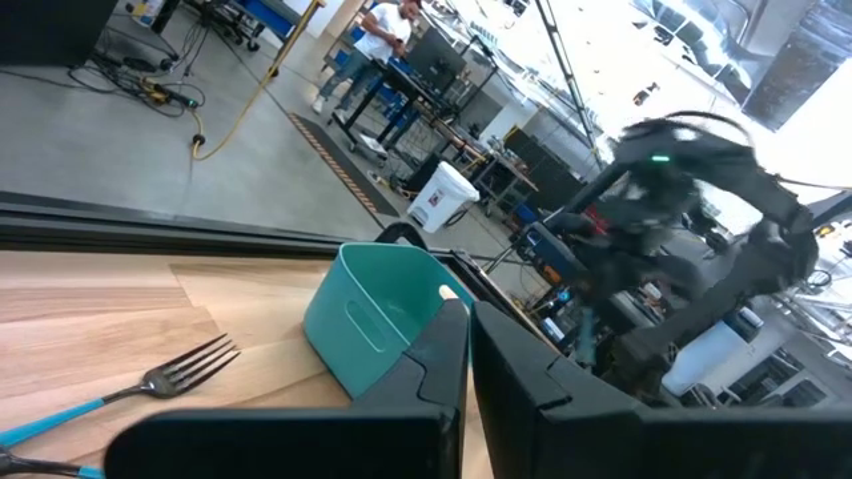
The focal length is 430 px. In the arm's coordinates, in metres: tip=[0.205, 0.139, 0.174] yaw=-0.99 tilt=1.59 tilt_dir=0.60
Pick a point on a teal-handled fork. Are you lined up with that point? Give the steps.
Teal-handled fork: at (179, 374)
Going straight down, the gripper lands: below the picture
Gap right in the picture ≈ -0.059 m
Gap up in the picture ≈ 0.121 m
Picture right, in the arm's axes = (cos(yaw), sin(yaw)) = (cos(-0.99), sin(-0.99)) = (0.549, -0.836)
Picture up, in the arm's axes = (-sin(yaw), cos(yaw)) = (0.836, 0.549)
Move = gap right × picture right + gap up × picture up = -0.059 × (0.549, -0.836) + 0.121 × (0.836, 0.549) = (0.069, 0.116) m
New position = tip + move = (0.205, 0.139) + (0.069, 0.116) = (0.274, 0.255) m
Distance to move = √(0.069² + 0.116²) = 0.135 m
Lined up (within 0.02 m)? 0.135 ≥ 0.02, so no
